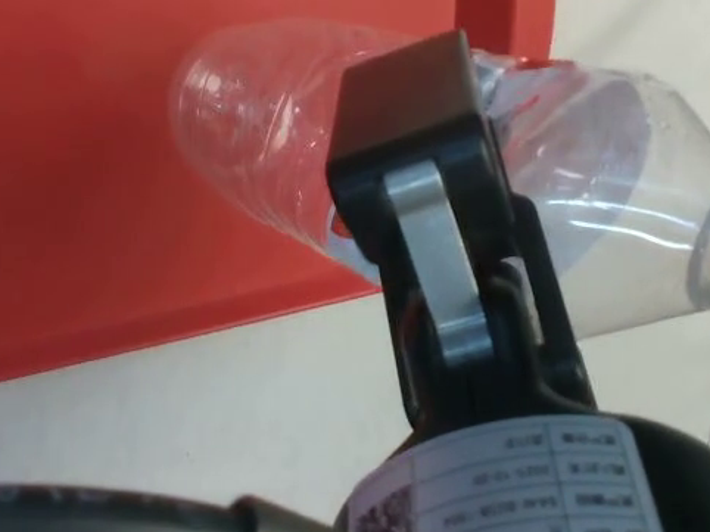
Measured from the camera, the spot at (376,411) is 513 mm away.
The Euclidean distance from the spot at (376,411) to the spot at (5,89) measures 266 mm.
The spot at (64,400) is farther from the camera than the spot at (5,89) by 74 mm.
The spot at (108,89) lies at roughly 368 mm from the camera.
